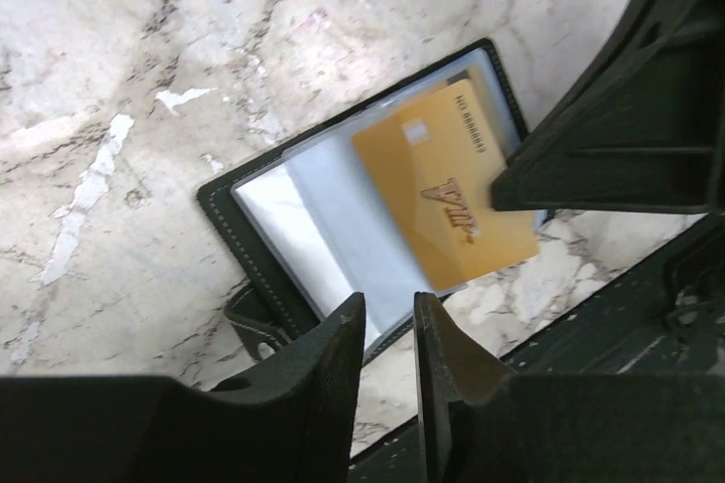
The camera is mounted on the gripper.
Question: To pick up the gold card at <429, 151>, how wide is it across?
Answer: 5.3 cm

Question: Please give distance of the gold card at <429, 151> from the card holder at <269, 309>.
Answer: Roughly 9.3 cm.

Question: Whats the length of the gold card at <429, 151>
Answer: 8.1 cm, roughly.

